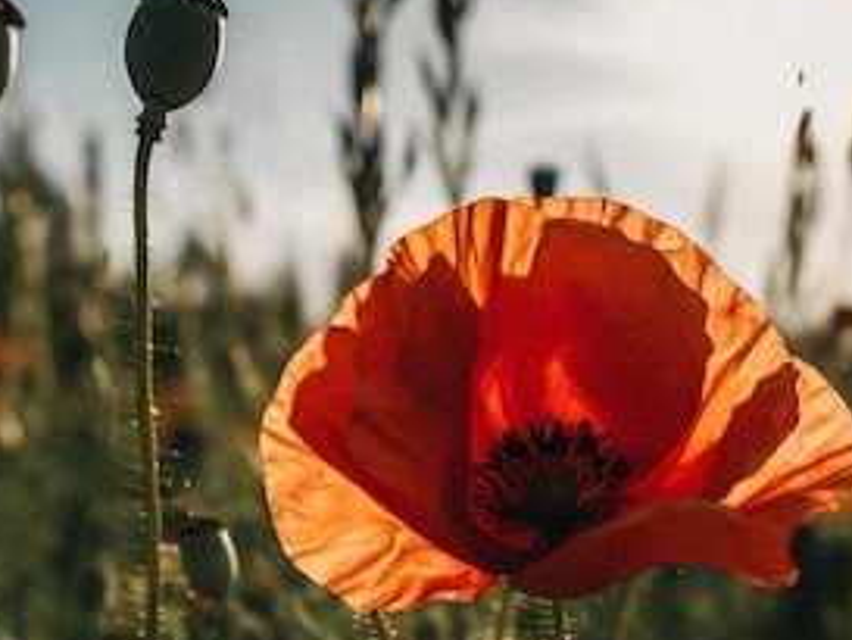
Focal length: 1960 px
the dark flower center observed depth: 10.7 inches
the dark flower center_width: 0.9 inches
